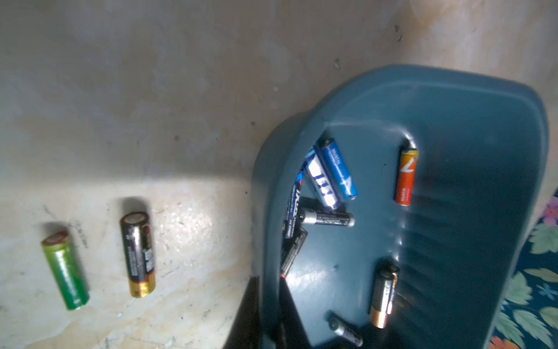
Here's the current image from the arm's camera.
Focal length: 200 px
Q: From end to end, how long is the dark battery located at <134, 222>?
A: 2.0 inches
Q: How long is the green battery located at <57, 247> physically?
A: 1.7 inches
Q: what is distance between the green battery located at <57, 247> and the dark battery located at <134, 222>
A: 1.4 inches
